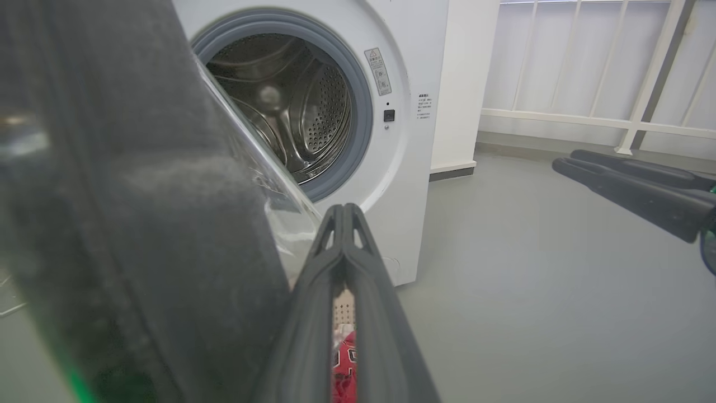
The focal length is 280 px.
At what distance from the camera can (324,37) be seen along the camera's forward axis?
44.1 centimetres

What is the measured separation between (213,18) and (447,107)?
3.456 feet

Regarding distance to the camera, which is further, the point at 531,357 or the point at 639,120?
the point at 639,120

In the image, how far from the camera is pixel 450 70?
115.7 centimetres

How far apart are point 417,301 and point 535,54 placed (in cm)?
169.2

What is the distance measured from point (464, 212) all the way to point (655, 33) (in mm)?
1463

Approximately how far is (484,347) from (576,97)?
171.9 centimetres

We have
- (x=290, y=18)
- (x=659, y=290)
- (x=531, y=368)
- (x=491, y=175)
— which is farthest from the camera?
(x=491, y=175)

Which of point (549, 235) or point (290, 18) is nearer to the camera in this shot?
point (290, 18)

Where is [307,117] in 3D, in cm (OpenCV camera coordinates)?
(-15.2, -23.8, 86.9)

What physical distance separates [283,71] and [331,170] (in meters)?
0.407

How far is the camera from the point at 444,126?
1.268m

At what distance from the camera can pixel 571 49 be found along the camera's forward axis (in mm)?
1523

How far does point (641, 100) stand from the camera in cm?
145.0

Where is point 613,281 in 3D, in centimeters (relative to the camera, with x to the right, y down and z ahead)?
(75.3, 25.9, 76.4)

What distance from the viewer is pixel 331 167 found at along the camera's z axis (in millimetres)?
567

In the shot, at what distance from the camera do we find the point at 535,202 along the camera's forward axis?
3.842ft

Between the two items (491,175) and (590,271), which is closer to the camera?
(590,271)

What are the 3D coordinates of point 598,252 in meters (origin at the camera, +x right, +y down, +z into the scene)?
(0.805, 0.197, 0.878)

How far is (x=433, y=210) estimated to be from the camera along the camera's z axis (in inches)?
44.46

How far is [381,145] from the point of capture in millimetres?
558

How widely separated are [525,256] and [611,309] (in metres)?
0.249

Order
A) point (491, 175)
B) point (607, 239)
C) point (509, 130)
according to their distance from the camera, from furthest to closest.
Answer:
point (509, 130) > point (491, 175) > point (607, 239)
